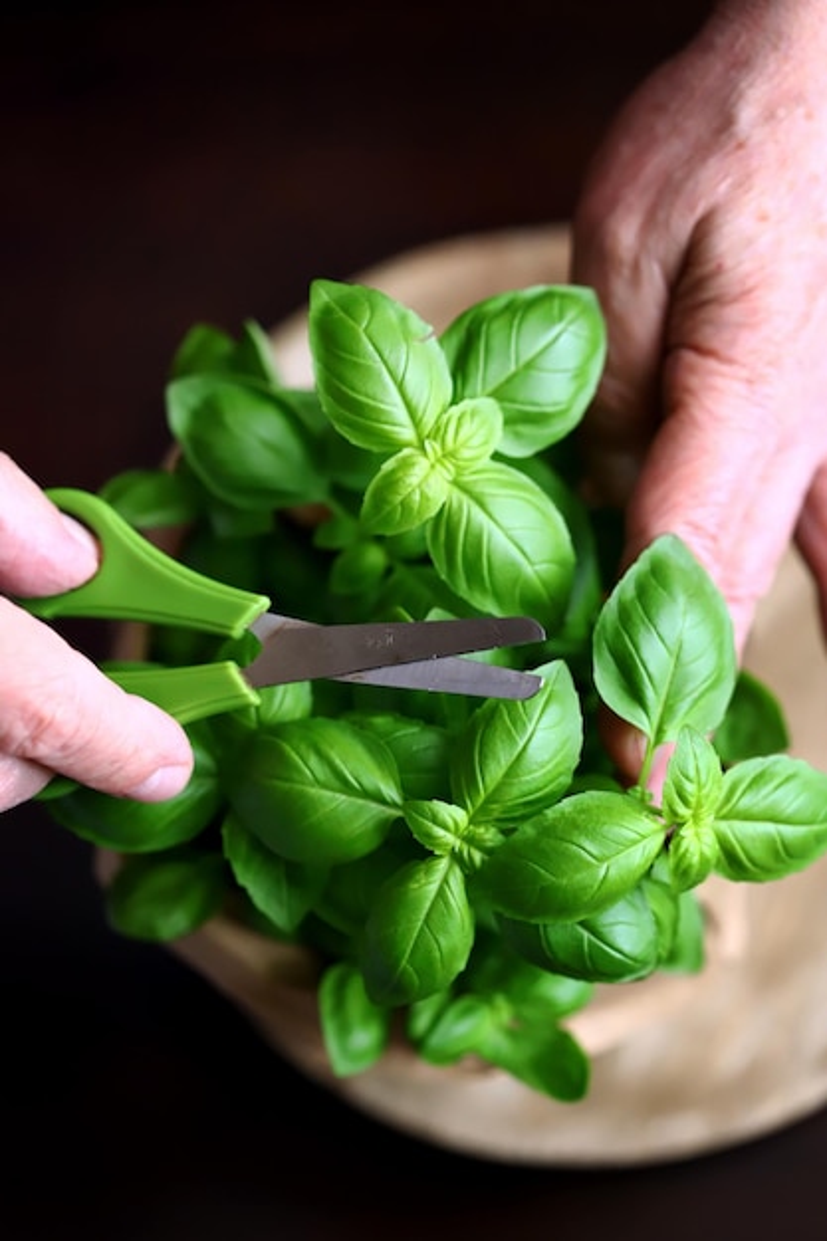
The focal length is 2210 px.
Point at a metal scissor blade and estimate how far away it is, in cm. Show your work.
Position in the image: (375, 645)
Edge pixels: (244, 669), (542, 629)
Size in the image = sqrt((542 - 244)^2 + (669 - 629)^2) = 301 px
Real size ≈ 6.4 cm
Distance from the camera = focal length * real size / size in the image = 2210 * 6.4 / 301 = 47.0 cm
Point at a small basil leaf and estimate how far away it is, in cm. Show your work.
Position in the image: (665, 645)
Edge pixels: (663, 536), (669, 740)
Size in the image = sqrt((669 - 663)^2 + (740 - 536)^2) = 204 px
Real size ≈ 4.4 cm
Distance from the camera = focal length * real size / size in the image = 2210 * 4.4 / 204 = 47.7 cm
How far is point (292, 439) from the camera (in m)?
0.52
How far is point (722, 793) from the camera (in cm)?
47.6
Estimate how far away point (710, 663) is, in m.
0.48
